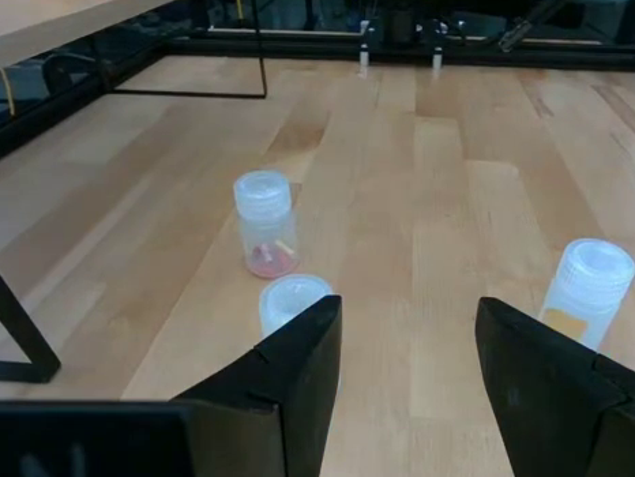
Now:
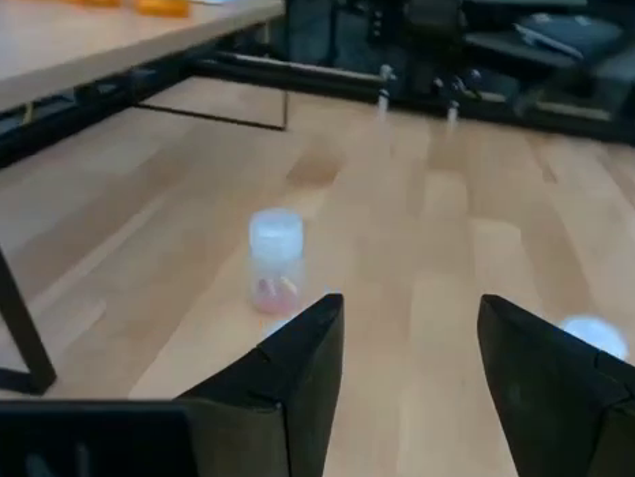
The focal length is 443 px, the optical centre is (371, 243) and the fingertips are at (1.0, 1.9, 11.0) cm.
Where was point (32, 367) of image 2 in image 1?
[33, 358]
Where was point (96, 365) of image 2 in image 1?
[99, 348]
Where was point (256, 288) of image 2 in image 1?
[252, 255]
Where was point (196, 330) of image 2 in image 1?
[196, 303]
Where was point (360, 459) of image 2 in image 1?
[371, 408]
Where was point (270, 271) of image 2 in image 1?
[263, 238]
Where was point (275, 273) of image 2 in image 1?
[269, 239]
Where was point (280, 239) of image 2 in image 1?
[269, 206]
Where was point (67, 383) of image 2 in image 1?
[72, 368]
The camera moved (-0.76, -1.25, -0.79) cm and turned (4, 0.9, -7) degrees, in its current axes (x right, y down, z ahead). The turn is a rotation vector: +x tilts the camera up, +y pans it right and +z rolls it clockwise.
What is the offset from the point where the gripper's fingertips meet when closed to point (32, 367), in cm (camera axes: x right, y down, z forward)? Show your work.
Same point in image 1: (33, 358)
Lens distortion: small
Without the rotation = (33, 358) rotated by (-4, -0.9, 7) degrees = (2, 349)
Parallax in x = 2 - 32 = -30 px
Pixels from centre = 2 - 371 = -369 px
Depth = (focal length × move right - pixels from centre × move ahead) / parallax = (443 × (-0.76) - (-369) × (-0.79)) / (-30) = (-336.68 - 291.51) / (-30) = -628.19 / (-30) = 20.9 cm
Right of the camera ≈ -16.3 cm
Down from the camera ≈ 6.0 cm
Offset = (right, down, depth) - fingertips = (-16.3, 6.0, 20.9) - (1.0, 1.9, 11.0) = (-17.3, 4.1, 9.9) cm
Between the fingers? no
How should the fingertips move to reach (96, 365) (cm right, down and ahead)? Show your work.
Same point in image 1: (99, 348)
Lens distortion: small
Without the rotation = (99, 348) rotated by (-4, -0.9, 7) degrees = (72, 347)
Parallax in x = 72 - 96 = -24 px
Pixels from centre = 72 - 371 = -299 px
Depth = (focal length × move right - pixels from centre × move ahead) / parallax = (443 × (-0.76) - (-299) × (-0.79)) / (-24) = (-336.68 - 236.21) / (-24) = -572.89 / (-24) = 23.9 cm
Right of the camera ≈ -15.1 cm
Down from the camera ≈ 6.7 cm
Offset = (right, down, depth) - fingertips = (-15.1, 6.7, 23.9) - (1.0, 1.9, 11.0) = (-16.1, 4.8, 12.9) cm
Between the fingers? no
